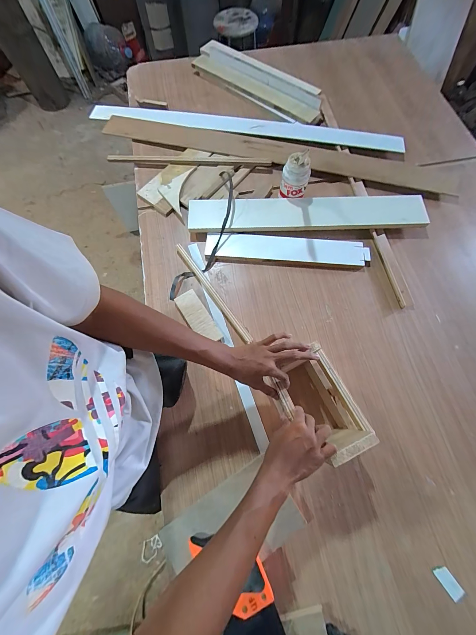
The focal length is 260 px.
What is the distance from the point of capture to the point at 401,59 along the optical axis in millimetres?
1011

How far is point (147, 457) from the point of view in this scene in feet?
1.555

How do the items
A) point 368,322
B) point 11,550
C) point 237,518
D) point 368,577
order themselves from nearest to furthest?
point 11,550
point 237,518
point 368,577
point 368,322

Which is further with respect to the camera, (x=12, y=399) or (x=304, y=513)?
(x=304, y=513)

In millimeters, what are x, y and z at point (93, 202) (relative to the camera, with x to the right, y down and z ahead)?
(-986, -787, 1741)

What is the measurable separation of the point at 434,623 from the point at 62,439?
0.739 m

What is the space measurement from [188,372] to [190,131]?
2.796 ft

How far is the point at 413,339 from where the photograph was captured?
654mm

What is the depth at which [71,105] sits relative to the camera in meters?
1.822

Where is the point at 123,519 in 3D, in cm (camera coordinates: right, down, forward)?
(-52.7, 92.5, 117.0)

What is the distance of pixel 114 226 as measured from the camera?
66.67 inches

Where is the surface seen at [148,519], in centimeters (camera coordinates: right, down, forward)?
(-41.1, 92.5, 116.6)

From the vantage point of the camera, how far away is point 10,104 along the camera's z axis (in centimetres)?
189.6

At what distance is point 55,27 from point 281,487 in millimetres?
2781

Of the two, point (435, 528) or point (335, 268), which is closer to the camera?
point (435, 528)

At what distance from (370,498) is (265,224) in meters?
0.719

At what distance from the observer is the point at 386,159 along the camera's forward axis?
84.8cm

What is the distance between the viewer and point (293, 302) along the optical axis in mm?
709

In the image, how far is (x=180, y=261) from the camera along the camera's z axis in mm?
746

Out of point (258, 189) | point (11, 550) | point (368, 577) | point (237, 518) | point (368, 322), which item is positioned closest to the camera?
point (11, 550)

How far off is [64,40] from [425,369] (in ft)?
9.153

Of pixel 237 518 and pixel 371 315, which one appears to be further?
pixel 371 315

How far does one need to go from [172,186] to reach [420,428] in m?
0.961
